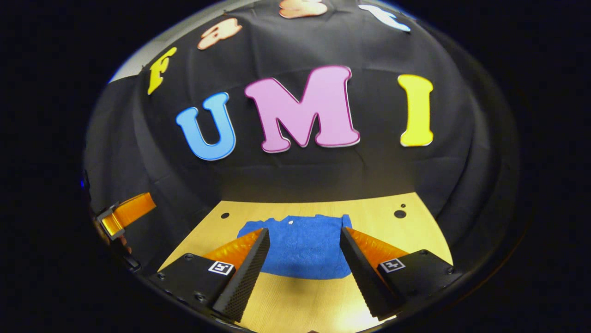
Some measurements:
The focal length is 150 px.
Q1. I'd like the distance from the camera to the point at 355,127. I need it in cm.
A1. ~43.1 cm.

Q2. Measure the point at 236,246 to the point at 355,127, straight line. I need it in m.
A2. ~0.467 m.

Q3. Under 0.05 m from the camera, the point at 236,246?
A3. No.

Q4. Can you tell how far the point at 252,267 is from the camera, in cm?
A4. ~7.9 cm.

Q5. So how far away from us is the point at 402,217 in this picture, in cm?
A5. ~45.4 cm.

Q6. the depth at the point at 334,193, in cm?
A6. ~63.9 cm.

